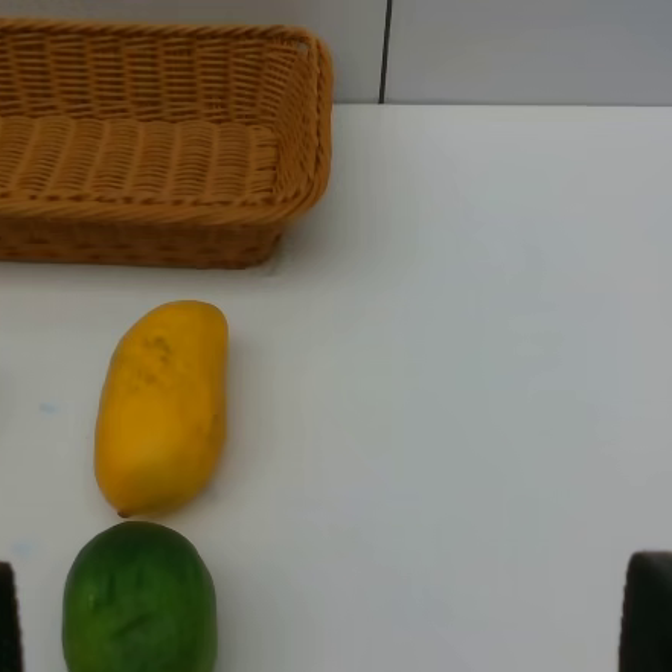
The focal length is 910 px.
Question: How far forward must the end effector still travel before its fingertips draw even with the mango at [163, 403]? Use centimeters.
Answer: 27.2cm forward.

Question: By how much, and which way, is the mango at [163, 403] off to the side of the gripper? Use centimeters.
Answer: 6.0cm to the left.

